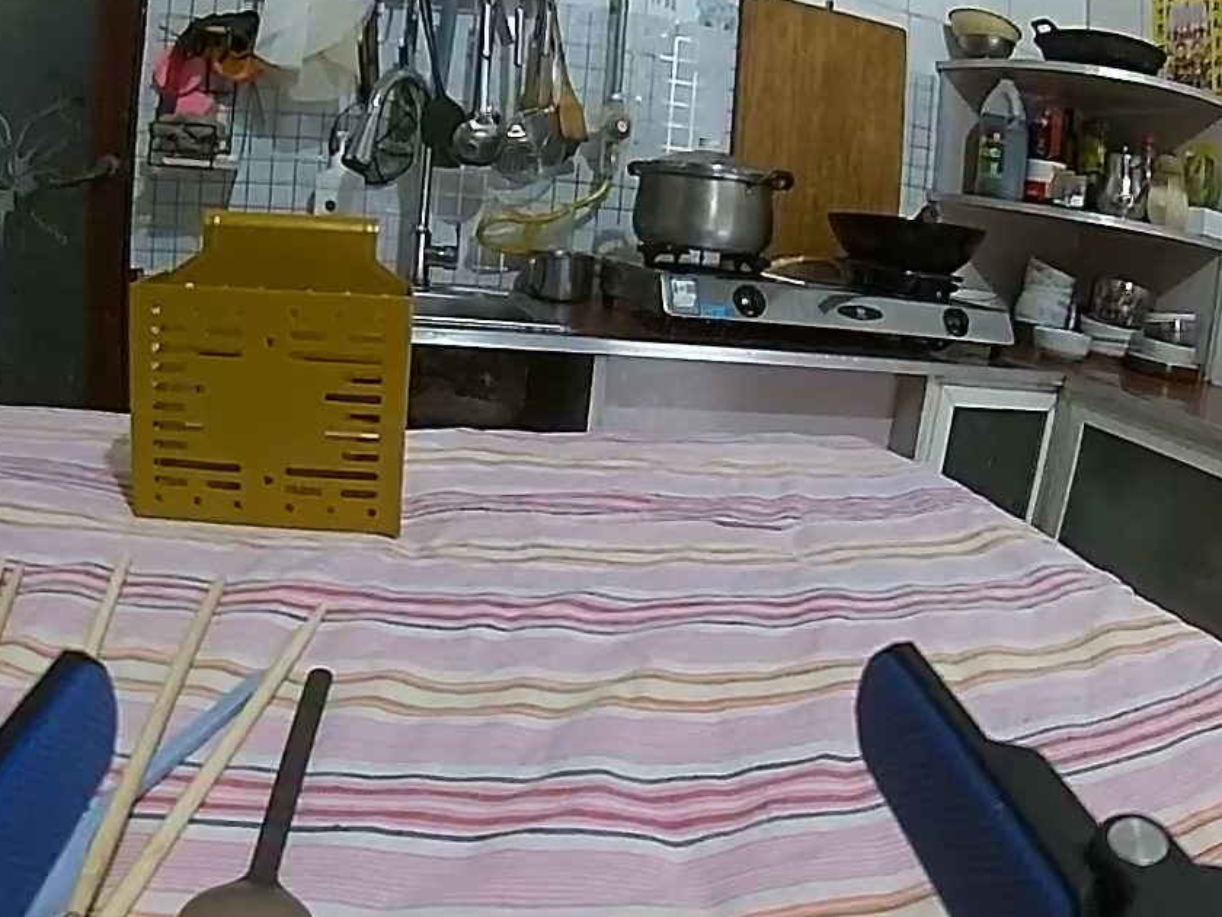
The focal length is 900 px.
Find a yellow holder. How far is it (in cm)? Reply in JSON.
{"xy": [269, 395], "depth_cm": 46.7}
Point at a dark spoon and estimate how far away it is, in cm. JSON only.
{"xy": [262, 868], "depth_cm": 21.6}
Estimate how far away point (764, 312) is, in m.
1.361
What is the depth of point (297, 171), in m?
1.705
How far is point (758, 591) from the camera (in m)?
0.422
